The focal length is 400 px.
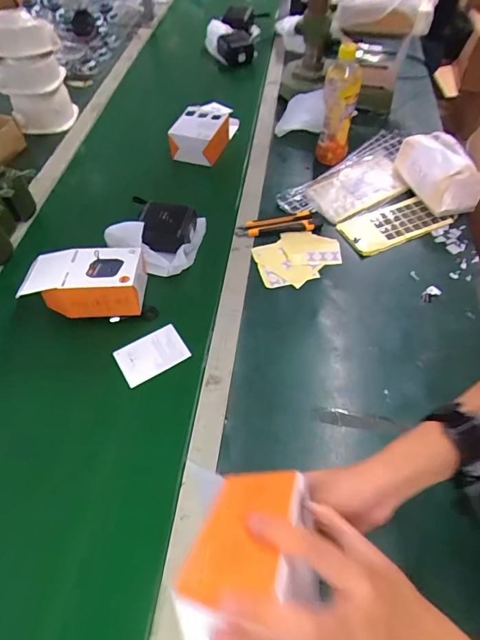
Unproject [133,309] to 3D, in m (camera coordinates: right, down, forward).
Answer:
(-0.166, -0.017, 0.626)

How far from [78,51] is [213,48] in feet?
1.300

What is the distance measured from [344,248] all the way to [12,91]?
0.785m

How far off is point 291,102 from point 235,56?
386mm

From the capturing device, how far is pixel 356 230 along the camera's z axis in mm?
746

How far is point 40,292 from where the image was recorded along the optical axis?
1.979ft

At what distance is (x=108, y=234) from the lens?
27.21 inches

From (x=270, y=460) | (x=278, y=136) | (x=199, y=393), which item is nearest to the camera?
(x=270, y=460)

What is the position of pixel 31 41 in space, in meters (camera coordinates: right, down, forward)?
(-0.432, -0.577, 0.835)

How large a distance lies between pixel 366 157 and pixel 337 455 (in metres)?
0.640

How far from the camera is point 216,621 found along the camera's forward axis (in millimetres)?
221

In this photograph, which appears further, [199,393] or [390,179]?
[390,179]

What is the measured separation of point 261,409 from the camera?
0.558 meters

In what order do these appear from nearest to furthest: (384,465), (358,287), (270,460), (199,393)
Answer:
(384,465), (270,460), (199,393), (358,287)

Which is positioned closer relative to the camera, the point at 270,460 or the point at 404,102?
the point at 270,460

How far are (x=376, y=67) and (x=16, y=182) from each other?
91.7cm

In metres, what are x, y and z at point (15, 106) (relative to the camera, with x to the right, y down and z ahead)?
(-0.503, -0.479, 0.902)

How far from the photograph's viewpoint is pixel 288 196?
2.621 ft

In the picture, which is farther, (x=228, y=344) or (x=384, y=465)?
(x=228, y=344)

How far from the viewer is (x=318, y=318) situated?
639 millimetres

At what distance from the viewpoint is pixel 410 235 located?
0.736m

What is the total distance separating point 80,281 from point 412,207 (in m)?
0.620

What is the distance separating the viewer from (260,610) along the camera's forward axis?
0.209 meters
